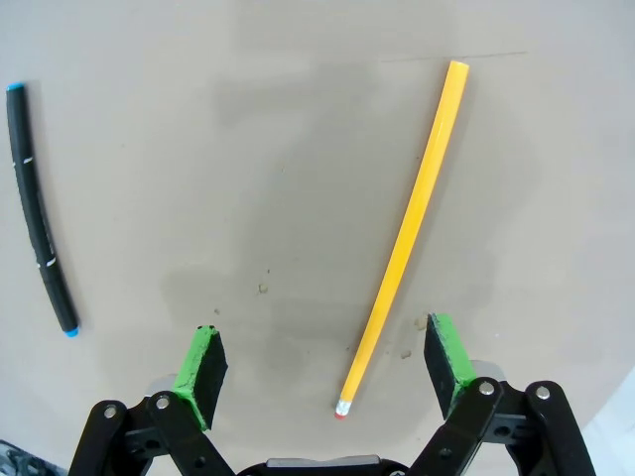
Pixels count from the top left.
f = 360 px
In this picture, how far from the camera is the surface at <322, 36>? Use cm. -> 10.8 centimetres
In this picture, how far from the camera is the surface at <346, 184>? Use cm. -> 13.2 centimetres
In this picture, how far from the camera is the surface at <307, 429>? Use cm. -> 20.2 centimetres
